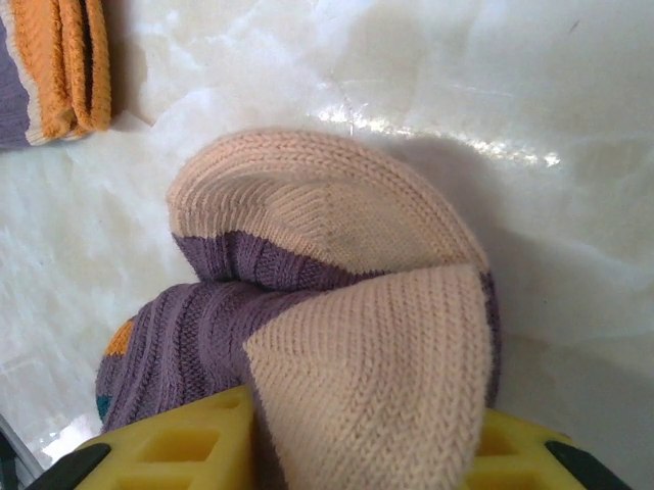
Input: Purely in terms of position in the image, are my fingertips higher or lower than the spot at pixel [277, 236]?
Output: Lower.
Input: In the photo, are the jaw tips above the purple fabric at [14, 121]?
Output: No.
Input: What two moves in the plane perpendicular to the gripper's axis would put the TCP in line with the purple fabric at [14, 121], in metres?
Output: Left: 0.134 m, up: 0.048 m.
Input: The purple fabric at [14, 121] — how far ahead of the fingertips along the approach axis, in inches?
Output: 4.3 in.
